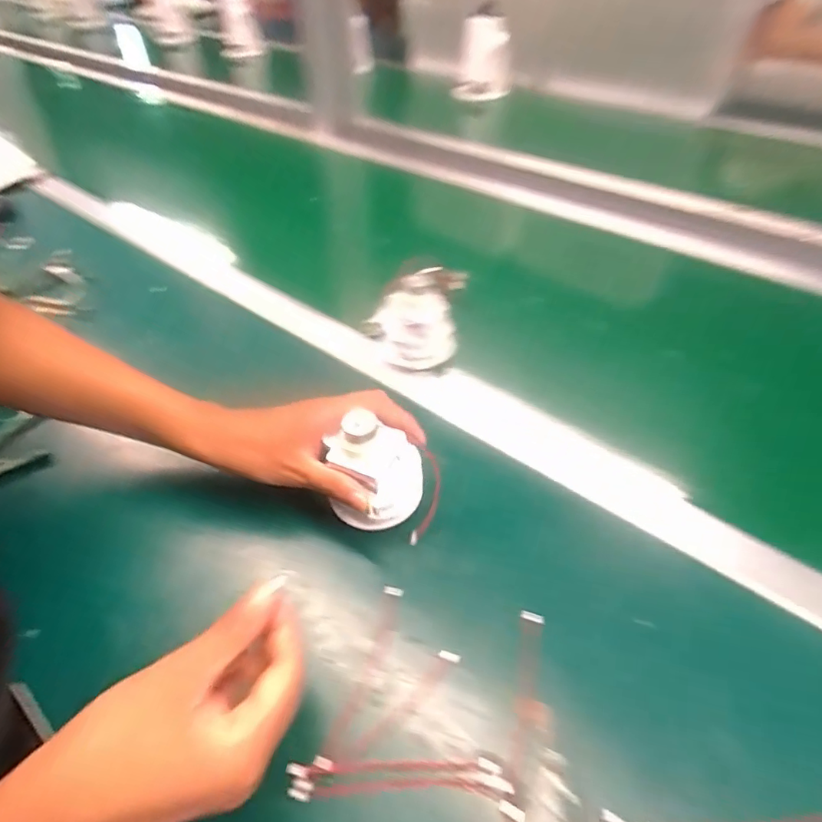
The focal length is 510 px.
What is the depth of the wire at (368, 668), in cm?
30.9
